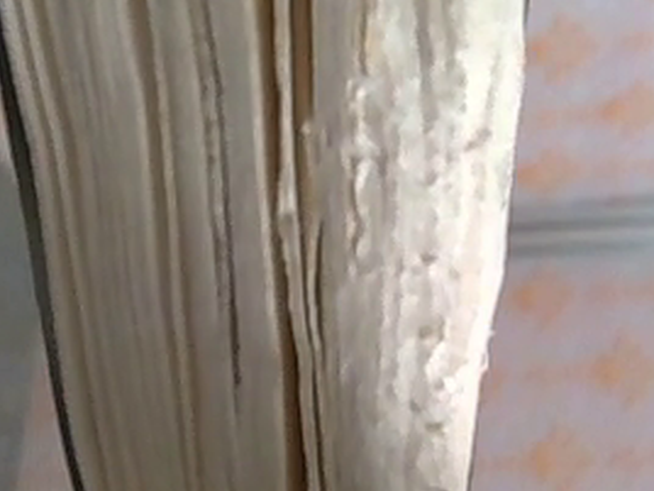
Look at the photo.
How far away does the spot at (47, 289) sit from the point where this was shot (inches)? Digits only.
2.3

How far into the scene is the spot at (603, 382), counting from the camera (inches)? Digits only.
29.9

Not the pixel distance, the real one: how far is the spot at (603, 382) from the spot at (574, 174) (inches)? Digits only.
6.5

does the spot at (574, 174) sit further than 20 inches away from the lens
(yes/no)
yes

